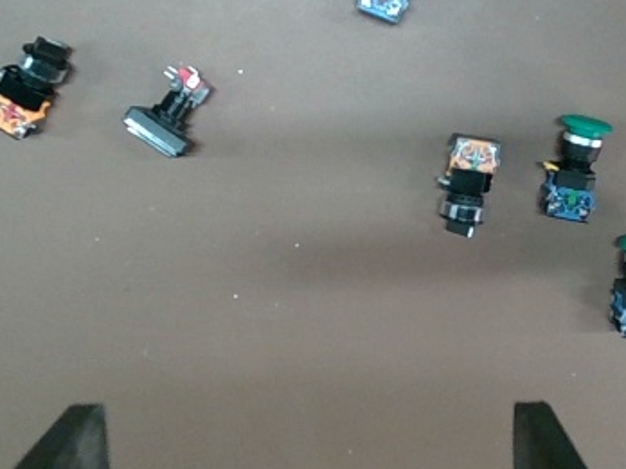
Question: From where this photo was taken, how far away is point (26, 110) (inches)? Roughly is fine. Write numbers in words.
Answer: Twenty-one inches.

Question: Work out how far point (299, 451) is from the camera's viewpoint. (in inches) Roughly is fine. Write numbers in words.
Answer: Twenty-five inches.

Question: what is distance of point (420, 378) to the camera
(in inches) Roughly is fine. Write numbers in words.
Answer: Twenty-three inches.

Question: From the camera's viewpoint, is point (58, 335) closer in than point (549, 36)? (yes/no)
Answer: No.

Question: Camera-to-point (241, 112) range (inches)? Roughly is fine. Write numbers in words.
Answer: Twenty-one inches.

